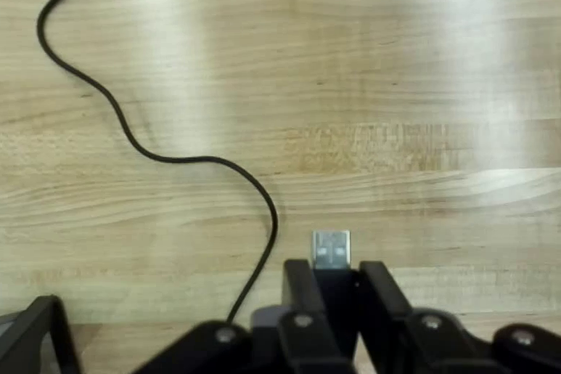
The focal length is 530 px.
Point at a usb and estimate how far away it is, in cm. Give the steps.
Position in the image: (332, 248)
Opposite edges: (311, 249), (350, 249)
Span in pixels = 350 − 311 = 39 px
Real span ≈ 1.2 cm
Distance = focal length × real span ÷ span in pixels = 530 × 1.2 ÷ 39 = 16.3 cm
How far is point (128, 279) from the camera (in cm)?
29.5
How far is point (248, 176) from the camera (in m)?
0.289
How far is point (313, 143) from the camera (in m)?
0.288
